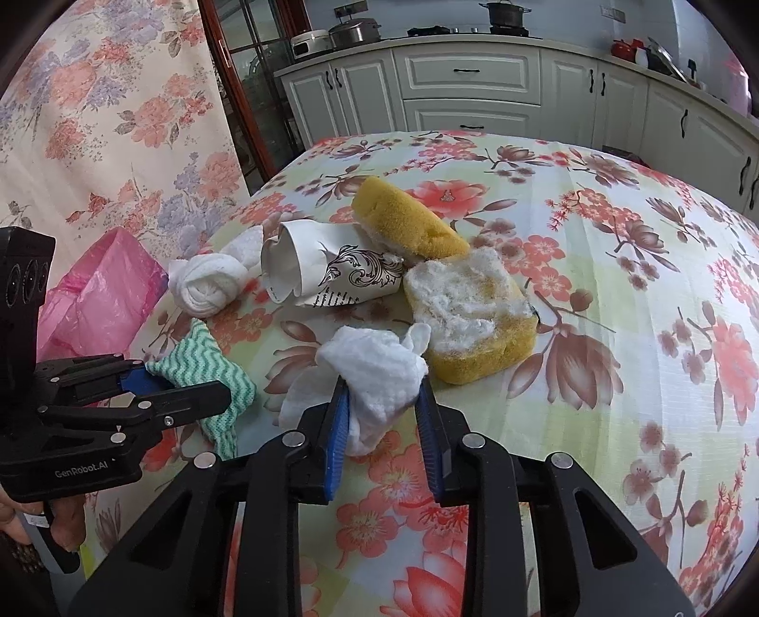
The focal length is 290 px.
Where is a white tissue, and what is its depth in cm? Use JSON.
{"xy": [383, 371], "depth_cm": 10.5}
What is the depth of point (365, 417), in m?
0.107
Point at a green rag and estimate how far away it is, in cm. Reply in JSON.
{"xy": [196, 360], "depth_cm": 13.8}
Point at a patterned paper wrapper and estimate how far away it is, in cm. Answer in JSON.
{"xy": [328, 264], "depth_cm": 15.3}
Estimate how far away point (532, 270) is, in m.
0.172
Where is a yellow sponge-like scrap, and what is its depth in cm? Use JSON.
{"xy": [388, 213], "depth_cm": 14.0}
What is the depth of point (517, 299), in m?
0.128
